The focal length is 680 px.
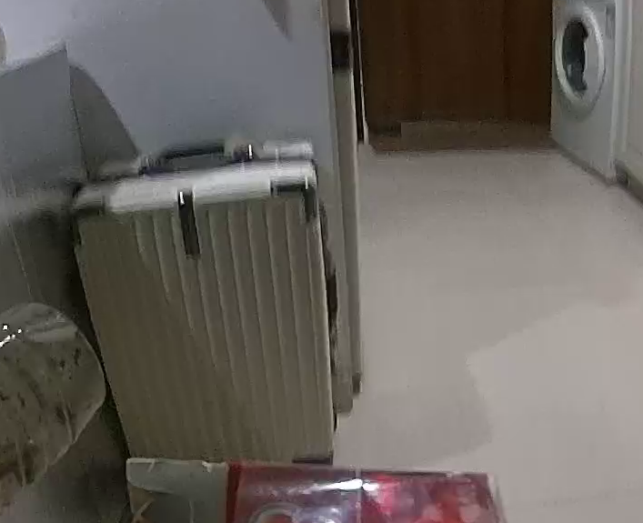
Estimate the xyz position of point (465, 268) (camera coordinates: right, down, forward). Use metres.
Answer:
(0.392, 0.013, 1.835)

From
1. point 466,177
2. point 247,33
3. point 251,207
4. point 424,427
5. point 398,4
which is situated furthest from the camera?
point 398,4

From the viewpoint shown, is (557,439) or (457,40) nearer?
(557,439)

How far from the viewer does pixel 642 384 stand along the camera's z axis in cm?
130.3

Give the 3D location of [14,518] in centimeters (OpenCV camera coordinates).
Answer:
(-33.8, 26.6, 64.4)

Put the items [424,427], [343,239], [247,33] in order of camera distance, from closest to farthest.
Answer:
1. [247,33]
2. [343,239]
3. [424,427]

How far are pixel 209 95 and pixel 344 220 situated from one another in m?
0.303

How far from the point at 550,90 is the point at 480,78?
1.103 feet

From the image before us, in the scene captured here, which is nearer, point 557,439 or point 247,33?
point 247,33

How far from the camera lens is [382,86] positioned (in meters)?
3.096

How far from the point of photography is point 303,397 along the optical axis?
1.014 metres

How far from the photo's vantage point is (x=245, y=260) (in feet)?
2.995

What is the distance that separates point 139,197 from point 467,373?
2.648 feet

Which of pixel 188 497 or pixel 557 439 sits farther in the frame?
pixel 557 439

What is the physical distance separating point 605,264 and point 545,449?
2.799 feet

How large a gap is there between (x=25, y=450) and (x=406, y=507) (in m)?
0.159

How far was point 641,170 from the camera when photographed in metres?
2.179

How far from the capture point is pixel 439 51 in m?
3.026

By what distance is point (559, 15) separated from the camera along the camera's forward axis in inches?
103.18

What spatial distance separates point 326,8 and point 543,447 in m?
0.842

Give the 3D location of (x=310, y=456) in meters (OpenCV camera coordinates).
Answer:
(-0.018, 0.313, 1.062)

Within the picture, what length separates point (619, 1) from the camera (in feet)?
7.012

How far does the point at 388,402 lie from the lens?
1.318 meters
